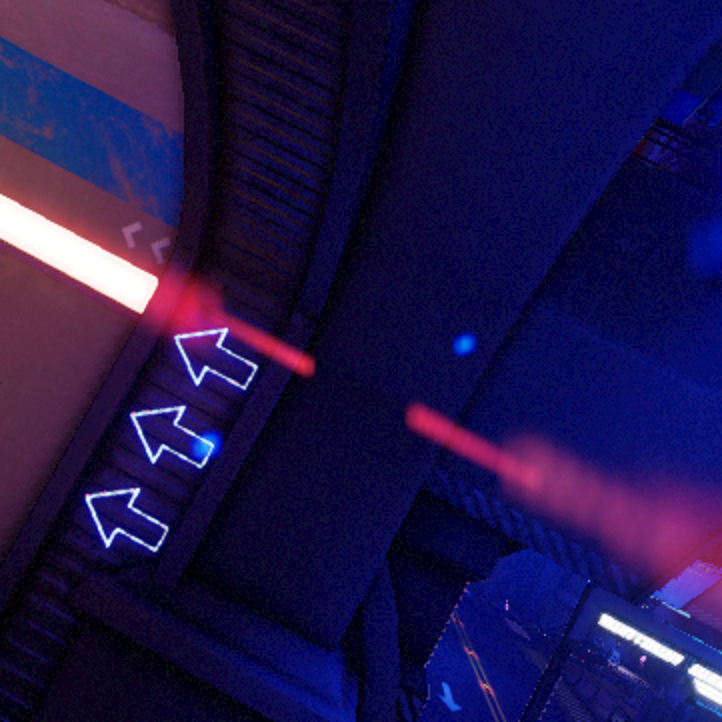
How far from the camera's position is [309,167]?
27.7 ft

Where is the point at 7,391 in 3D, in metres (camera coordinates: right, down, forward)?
(-5.91, 0.52, 10.61)

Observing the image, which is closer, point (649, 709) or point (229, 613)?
point (229, 613)

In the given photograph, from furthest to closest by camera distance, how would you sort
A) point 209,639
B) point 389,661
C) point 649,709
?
point 649,709
point 389,661
point 209,639

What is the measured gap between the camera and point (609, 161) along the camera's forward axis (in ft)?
22.9

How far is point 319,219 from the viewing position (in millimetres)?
9003

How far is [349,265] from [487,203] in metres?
2.31

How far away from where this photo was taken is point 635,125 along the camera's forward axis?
21.3 ft

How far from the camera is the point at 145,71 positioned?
28.5ft

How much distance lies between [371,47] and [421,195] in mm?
2464

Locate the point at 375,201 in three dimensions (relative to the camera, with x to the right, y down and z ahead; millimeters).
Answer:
(188, -2150, 8769)

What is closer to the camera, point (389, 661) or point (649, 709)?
point (389, 661)

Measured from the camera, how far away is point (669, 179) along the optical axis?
1004 cm

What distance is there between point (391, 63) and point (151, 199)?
5159mm

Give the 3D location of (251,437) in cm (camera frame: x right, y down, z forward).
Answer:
(-168, 117, 970)

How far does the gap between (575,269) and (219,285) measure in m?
5.53

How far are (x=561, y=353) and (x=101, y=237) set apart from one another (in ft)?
25.1

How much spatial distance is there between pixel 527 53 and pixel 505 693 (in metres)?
31.4

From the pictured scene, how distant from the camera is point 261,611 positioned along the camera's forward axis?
965 cm

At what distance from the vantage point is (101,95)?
30.9 ft

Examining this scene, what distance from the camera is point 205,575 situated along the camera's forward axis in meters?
9.73

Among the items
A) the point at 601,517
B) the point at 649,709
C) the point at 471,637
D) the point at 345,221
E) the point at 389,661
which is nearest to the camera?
the point at 345,221

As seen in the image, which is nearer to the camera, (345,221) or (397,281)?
(345,221)
